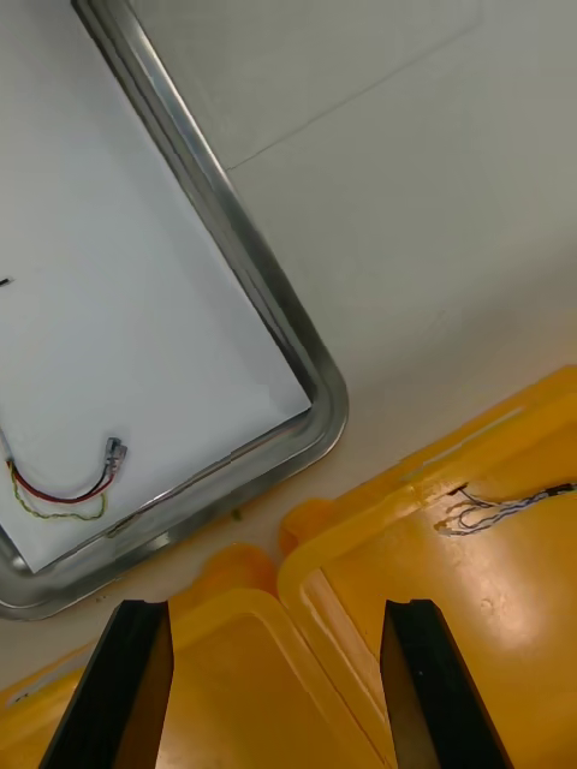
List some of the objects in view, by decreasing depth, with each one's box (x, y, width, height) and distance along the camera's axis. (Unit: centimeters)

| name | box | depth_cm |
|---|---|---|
| yellow plastic bin | [279, 368, 298, 401] | 34.0 |
| yellow plastic bin | [0, 554, 383, 215] | 33.6 |
| blue and white wire | [438, 484, 139, 53] | 32.9 |
| red and black wire | [0, 429, 127, 77] | 30.3 |
| metal tray | [0, 0, 347, 620] | 29.6 |
| white paper sheet | [0, 0, 310, 571] | 29.1 |

